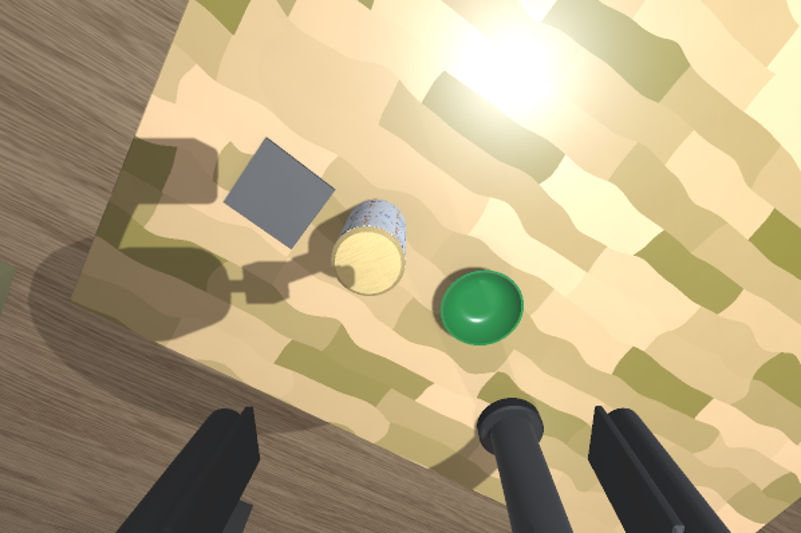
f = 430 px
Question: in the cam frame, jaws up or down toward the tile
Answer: up

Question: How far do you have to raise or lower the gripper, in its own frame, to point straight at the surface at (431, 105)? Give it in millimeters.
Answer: up 112

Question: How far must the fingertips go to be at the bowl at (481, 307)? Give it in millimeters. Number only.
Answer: 428

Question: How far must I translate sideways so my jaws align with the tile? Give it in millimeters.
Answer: left 158

